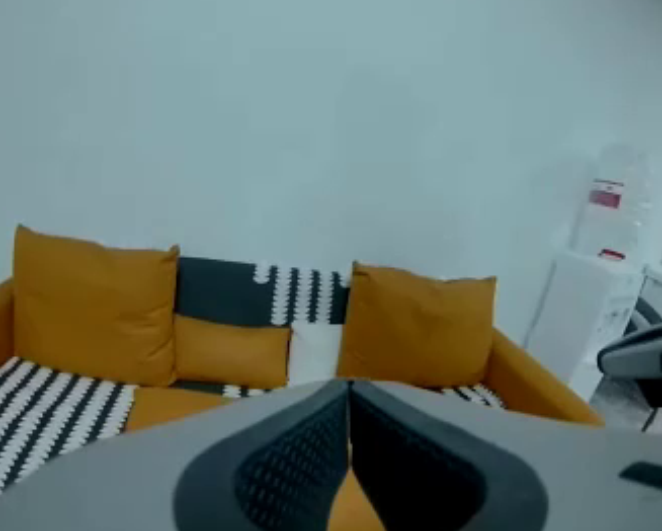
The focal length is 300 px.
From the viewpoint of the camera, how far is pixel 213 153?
2.714 feet

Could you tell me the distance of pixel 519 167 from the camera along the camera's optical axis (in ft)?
3.329

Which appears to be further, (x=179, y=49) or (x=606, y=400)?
(x=606, y=400)

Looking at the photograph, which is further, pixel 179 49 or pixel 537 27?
pixel 537 27

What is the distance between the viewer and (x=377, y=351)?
2.803 ft

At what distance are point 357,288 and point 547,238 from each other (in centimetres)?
93.2

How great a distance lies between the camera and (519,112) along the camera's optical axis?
0.939 meters

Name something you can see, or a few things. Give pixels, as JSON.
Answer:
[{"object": "flat cushion", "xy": [207, 406]}]

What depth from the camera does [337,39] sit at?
0.769m

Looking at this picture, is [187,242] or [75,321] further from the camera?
[187,242]

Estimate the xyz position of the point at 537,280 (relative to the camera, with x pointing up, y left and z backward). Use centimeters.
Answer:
(-8.7, -93.1, -122.5)

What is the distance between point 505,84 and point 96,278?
1423 millimetres

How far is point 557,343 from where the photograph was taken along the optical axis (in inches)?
45.35

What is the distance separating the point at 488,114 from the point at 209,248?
1055 mm

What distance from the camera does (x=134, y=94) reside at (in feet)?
2.365

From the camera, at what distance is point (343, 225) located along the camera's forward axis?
0.972 metres

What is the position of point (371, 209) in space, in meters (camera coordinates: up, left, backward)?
(0.180, -0.131, -0.970)

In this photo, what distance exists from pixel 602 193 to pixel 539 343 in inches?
28.57
